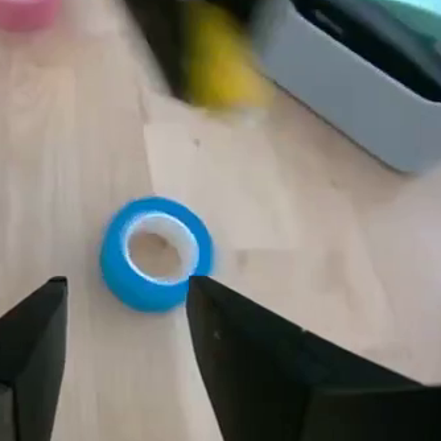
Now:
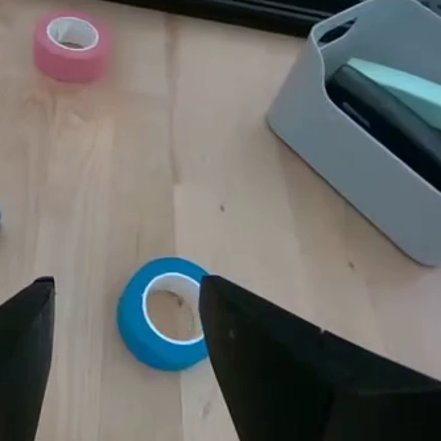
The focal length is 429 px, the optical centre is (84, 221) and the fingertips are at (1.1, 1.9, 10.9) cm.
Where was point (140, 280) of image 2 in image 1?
[120, 225]
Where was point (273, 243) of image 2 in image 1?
[253, 172]
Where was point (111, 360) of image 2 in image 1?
[98, 309]
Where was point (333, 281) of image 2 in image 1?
[317, 204]
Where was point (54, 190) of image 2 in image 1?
[19, 145]
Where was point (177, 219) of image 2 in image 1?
[151, 159]
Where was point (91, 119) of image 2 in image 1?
[50, 67]
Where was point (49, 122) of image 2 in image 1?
[5, 75]
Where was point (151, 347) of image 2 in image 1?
[137, 292]
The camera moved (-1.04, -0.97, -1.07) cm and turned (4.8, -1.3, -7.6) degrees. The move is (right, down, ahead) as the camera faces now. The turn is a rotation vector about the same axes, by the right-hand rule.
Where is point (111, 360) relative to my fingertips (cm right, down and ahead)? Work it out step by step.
Match in image 1: (98, 309)
Lens distortion: small, but the parallax is too slight for a reliable depth
Estimated depth ≈ 24.8 cm
Right of the camera = (x − centre x) × depth ÷ focal length = (111 − 84) × 24.8 ÷ 429 = 1.6 cm
Down from the camera = (y − centre y) × depth ÷ focal length = (360 − 221) × 24.8 ÷ 429 = 8.0 cm
From the fingertips = (right, down, depth) − fingertips = (1.6, 8.0, 24.8) − (1.1, 1.9, 10.9) = (0.5, 6.1, 13.9) cm
Between the fingers? no
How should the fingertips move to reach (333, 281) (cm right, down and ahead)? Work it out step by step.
Match in image 1: (317, 204)
Lens distortion: small, but the parallax is too slight for a reliable depth
Estimated depth ≈ 29.7 cm
Right of the camera ≈ 17.4 cm
Down from the camera ≈ 4.2 cm
From the fingertips = (right, down, depth) − fingertips = (17.4, 4.2, 29.7) − (1.1, 1.9, 10.9) = (16.3, 2.3, 18.8) cm
Between the fingers? no
